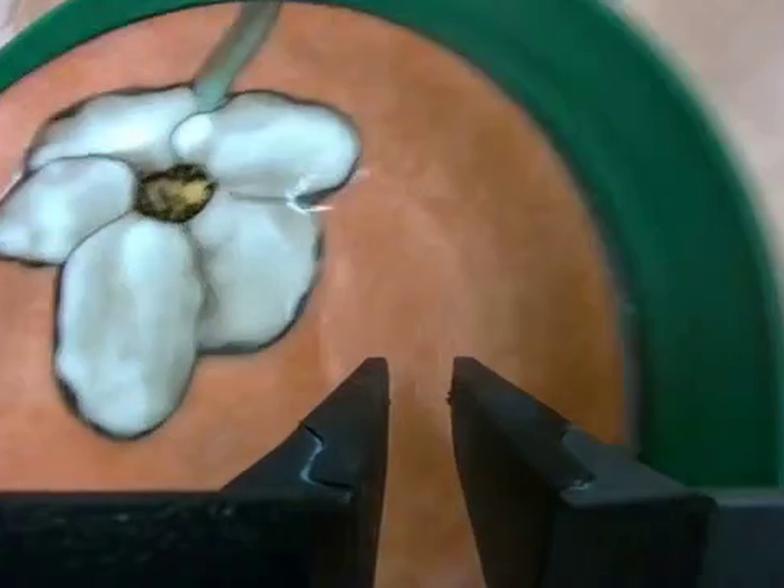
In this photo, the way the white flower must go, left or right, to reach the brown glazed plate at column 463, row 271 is right.
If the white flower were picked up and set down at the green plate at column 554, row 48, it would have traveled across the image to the right.
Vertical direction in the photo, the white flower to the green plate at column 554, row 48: up.
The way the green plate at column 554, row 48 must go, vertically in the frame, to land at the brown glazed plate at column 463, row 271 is down.
